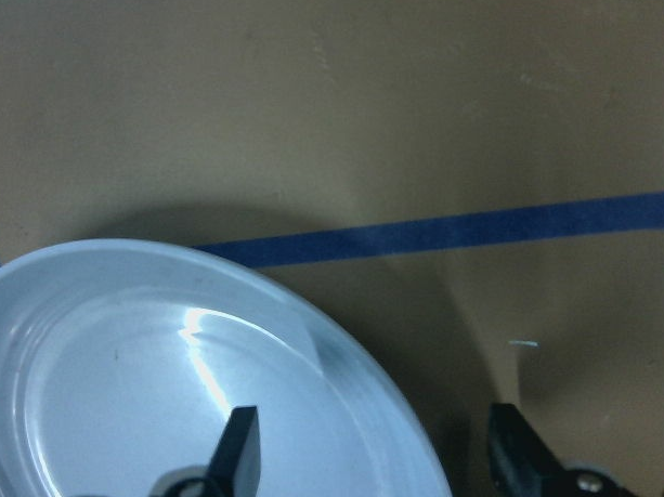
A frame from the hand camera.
Checking: how far is the surface at <394, 203> from my camera right now?
about 152 mm
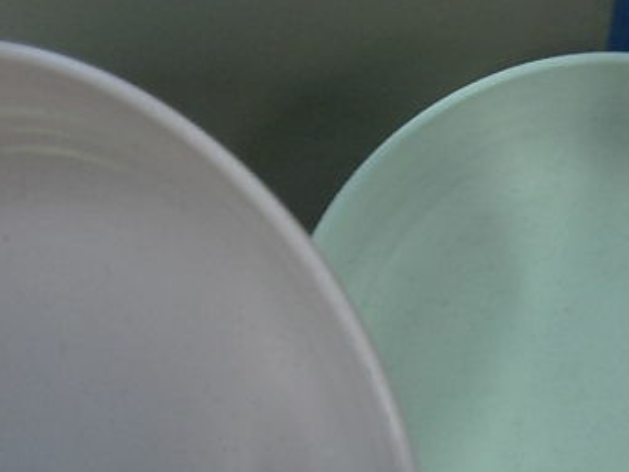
Checking: how far is the surface at <281, 338> from my camera right now?
about 162 mm
